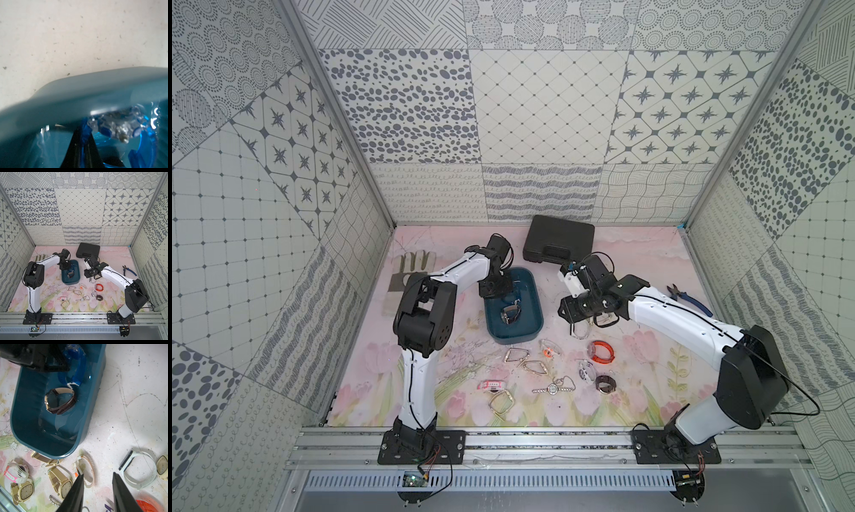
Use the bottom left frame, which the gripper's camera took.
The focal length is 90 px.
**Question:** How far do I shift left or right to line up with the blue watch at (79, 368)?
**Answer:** Close to 4.0 centimetres left.

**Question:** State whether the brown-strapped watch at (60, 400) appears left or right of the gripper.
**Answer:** The answer is left.

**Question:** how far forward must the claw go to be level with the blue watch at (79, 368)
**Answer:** Roughly 16.4 centimetres.

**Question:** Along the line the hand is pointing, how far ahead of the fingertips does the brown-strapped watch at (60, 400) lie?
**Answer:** About 17.5 centimetres.

